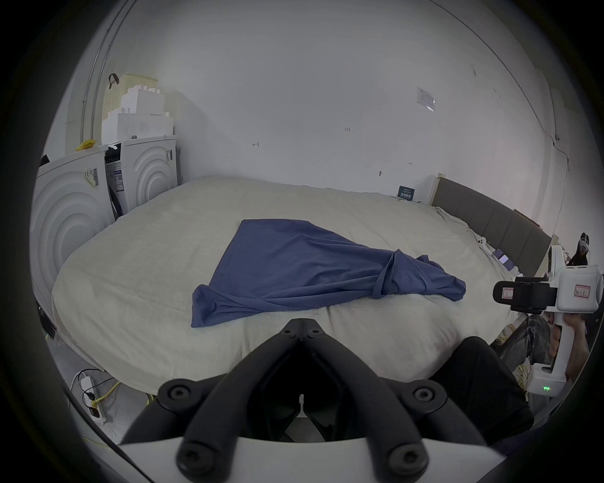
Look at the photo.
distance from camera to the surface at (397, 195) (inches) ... 55.1
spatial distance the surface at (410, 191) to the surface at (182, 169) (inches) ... 76.8
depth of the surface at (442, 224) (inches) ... 35.9
